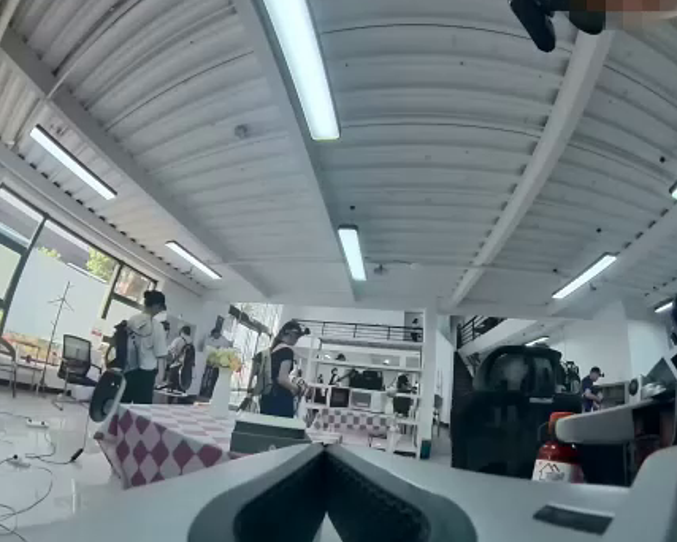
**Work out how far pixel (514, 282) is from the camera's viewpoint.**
The distance from the camera to pixel (514, 282) is 3.63 m.

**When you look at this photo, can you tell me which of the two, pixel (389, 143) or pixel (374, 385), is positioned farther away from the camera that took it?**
For pixel (389, 143) versus pixel (374, 385), the deeper object is pixel (374, 385).

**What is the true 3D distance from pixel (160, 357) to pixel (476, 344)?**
The real-world distance between pixel (160, 357) and pixel (476, 344) is approximately 5.88 m.

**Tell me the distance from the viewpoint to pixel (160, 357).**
Pixel (160, 357) has a depth from the camera of 1.77 m.

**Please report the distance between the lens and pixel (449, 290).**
The range from the camera to pixel (449, 290) is 4.32 m.

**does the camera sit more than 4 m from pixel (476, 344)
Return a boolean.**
True

